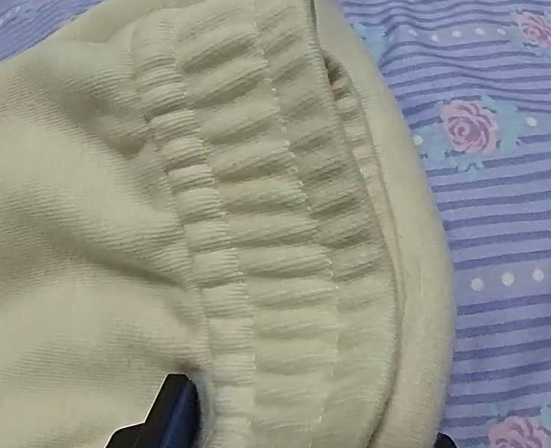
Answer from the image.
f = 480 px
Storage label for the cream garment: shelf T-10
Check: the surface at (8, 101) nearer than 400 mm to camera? Yes.
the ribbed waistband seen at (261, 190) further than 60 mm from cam Yes.
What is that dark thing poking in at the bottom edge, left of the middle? It looks like one of the gripper's own dark fingertips, pressed against the fabric.
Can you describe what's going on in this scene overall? A pale, soft-looking piece of clothing with a stitched, gathered band fills most of the view. It rests on a purple striped cloth decorated with pink roses and white dots. Dark gripper tips reach in from the bottom edge, close to the clothing.
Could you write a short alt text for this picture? A cream garment with a gathered elastic band lies on purple striped, floral fabric.
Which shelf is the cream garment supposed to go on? Shelf T-10
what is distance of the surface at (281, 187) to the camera Roughly 113 mm.
